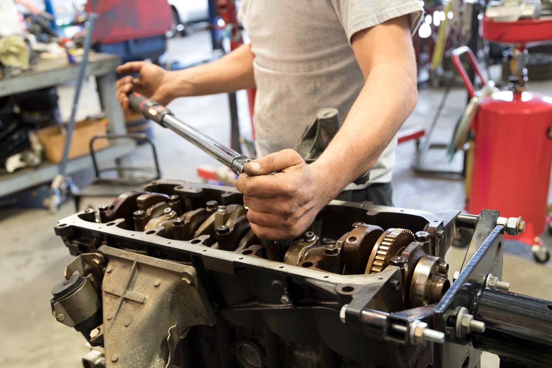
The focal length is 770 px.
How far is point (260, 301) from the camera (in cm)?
190.7
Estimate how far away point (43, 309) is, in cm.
342.7
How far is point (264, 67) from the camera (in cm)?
242.6
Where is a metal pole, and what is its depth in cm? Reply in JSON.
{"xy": [77, 91], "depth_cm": 427.9}
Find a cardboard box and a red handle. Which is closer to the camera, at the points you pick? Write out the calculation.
Cardboard box: at (77, 139), depth: about 458.6 cm
Red handle: at (463, 70), depth: about 364.5 cm
Comparison: 364.5 < 458.6
Answer: red handle
